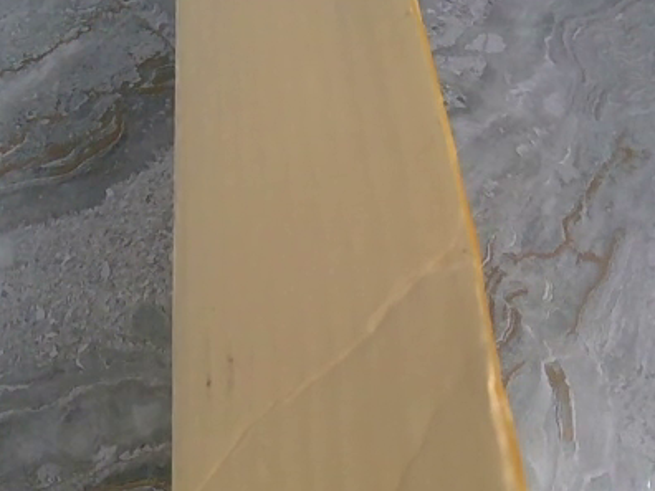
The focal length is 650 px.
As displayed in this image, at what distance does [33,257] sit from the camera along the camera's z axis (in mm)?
202

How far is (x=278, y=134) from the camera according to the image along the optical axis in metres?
0.087

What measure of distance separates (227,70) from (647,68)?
226mm

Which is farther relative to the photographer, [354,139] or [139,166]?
[139,166]

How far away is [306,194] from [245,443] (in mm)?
31

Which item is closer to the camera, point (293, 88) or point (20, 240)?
point (293, 88)

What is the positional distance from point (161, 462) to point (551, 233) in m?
0.143

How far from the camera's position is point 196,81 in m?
0.098

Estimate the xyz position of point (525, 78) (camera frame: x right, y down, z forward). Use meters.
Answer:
(0.077, -0.064, 0.258)

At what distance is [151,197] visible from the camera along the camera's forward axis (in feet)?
0.710

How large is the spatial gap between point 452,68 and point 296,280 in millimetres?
203

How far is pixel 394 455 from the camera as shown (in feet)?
0.212

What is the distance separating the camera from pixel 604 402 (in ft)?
0.613

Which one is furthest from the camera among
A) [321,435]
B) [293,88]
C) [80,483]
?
[80,483]

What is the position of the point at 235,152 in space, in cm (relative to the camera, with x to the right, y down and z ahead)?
(-1.2, -1.2, 8.8)

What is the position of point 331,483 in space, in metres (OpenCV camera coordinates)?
(0.000, 0.024, 0.063)

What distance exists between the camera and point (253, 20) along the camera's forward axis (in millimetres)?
98

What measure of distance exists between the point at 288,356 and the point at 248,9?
56mm

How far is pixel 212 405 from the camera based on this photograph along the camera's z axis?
0.071 meters

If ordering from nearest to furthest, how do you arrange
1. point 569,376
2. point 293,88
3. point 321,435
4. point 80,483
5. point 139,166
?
point 321,435 → point 293,88 → point 80,483 → point 569,376 → point 139,166

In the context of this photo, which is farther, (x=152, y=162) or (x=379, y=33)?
(x=152, y=162)

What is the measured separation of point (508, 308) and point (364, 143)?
132mm

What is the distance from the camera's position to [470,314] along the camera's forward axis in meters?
0.075
